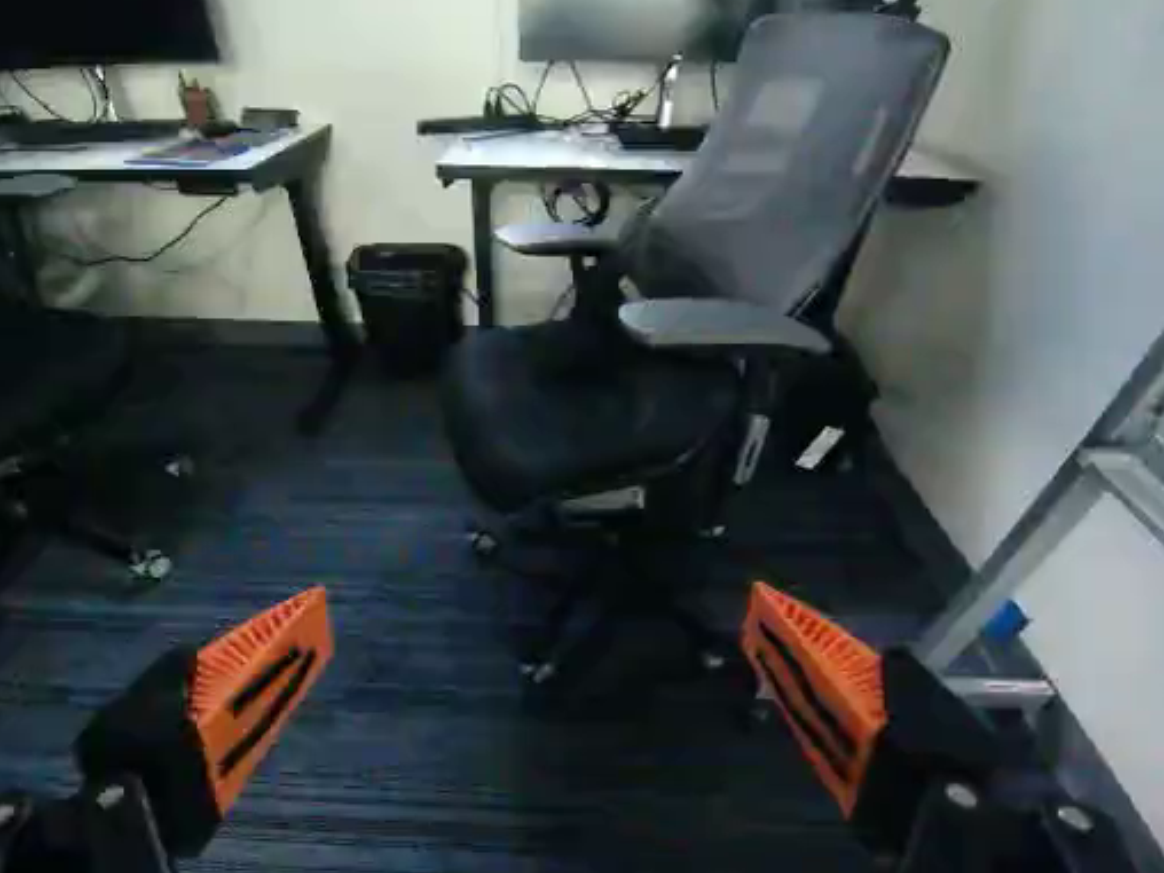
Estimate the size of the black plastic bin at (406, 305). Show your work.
Real span ≈ 43.2 cm
Opposite edges: (406, 244), (406, 374)
Span in the image = 374 - 244 = 130 px
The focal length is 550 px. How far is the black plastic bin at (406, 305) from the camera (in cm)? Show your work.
Depth = focal length × real span / span in the image = 550 × 43.2 / 130 = 182.8 cm
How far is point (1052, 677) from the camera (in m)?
1.00
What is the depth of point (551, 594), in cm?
125.2
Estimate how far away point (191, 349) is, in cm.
212.9
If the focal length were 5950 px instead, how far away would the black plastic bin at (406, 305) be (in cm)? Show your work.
Depth = focal length × real span / span in the image = 5950 × 43.2 / 130 = 1977.2 cm
